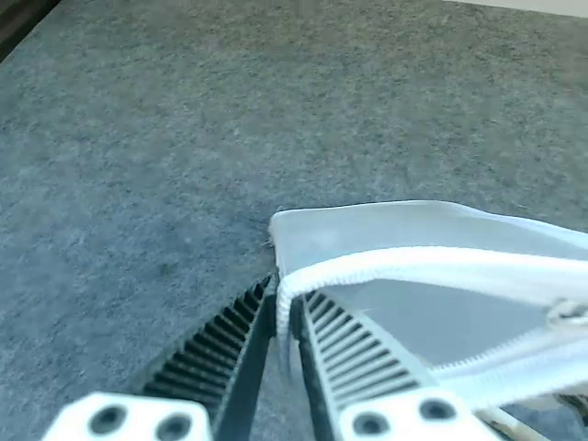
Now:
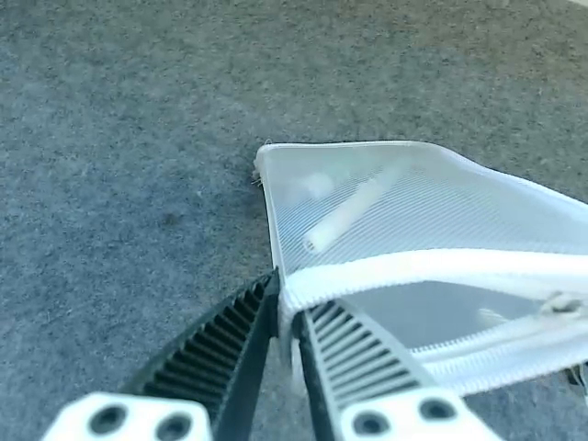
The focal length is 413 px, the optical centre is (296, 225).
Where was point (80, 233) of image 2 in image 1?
[83, 298]
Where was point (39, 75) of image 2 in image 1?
[32, 160]
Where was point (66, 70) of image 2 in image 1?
[55, 150]
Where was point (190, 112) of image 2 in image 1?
[172, 168]
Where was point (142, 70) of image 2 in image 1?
[124, 138]
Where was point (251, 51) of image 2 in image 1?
[221, 104]
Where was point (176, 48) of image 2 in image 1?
[153, 113]
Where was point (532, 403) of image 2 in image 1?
hidden
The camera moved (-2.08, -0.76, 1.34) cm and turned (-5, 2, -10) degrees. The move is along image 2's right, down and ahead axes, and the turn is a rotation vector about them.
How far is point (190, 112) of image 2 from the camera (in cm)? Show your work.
Same point in image 1: (172, 168)
Lens distortion: small
Without the rotation = (172, 168) rotated by (5, -2, 10) degrees = (169, 107)
Parallax in x = 169 - 190 = -21 px
Pixels from centre = 169 - 296 = -127 px
Depth = (focal length × move right - pixels from centre × move ahead) / parallax = (413 × (-2.08) - (-127) × 1.34) / (-21) = (-859.04 - (-170.18)) / (-21) = -688.86 / (-21) = 32.8 cm
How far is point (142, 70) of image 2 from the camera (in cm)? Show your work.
Same point in image 1: (124, 138)
Lens distortion: small
Without the rotation = (124, 138) rotated by (5, -2, 10) degrees = (124, 67)
Parallax in x = 124 - 142 = -18 px
Pixels from centre = 124 - 296 = -172 px
Depth = (focal length × move right - pixels from centre × move ahead) / parallax = (413 × (-2.08) - (-172) × 1.34) / (-18) = (-859.04 - (-230.48)) / (-18) = -628.56 / (-18) = 34.9 cm
